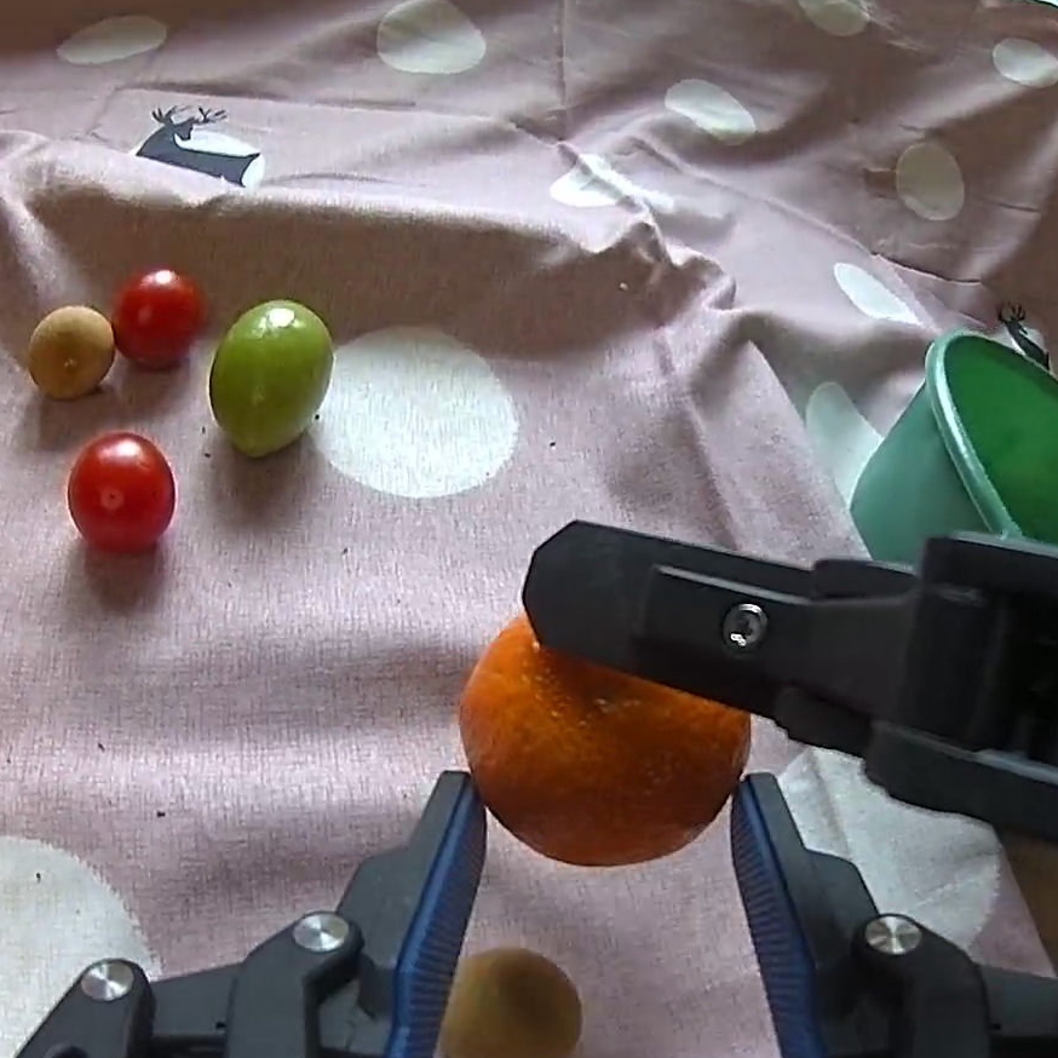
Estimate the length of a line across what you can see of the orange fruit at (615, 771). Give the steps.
True span ≈ 4.4 cm
Edges: (460, 703), (715, 815)
Span in the image = √((715 − 460)² + (815 − 703)²) = 279 px
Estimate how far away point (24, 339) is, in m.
0.157
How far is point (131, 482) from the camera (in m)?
0.141
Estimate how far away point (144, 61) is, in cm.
26.1
